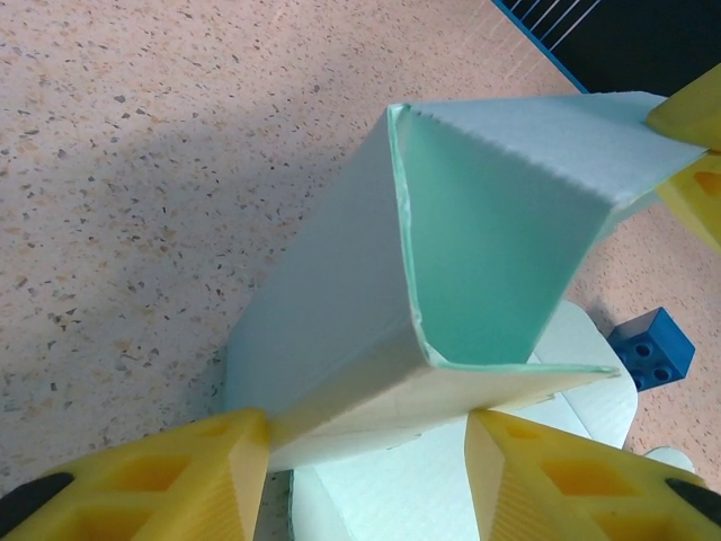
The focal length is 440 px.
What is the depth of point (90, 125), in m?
0.165
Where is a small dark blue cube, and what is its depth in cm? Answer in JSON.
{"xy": [651, 347], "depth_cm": 24.6}
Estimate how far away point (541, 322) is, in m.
0.073
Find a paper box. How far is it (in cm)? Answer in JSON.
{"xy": [486, 237], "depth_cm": 7.4}
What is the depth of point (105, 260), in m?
0.143
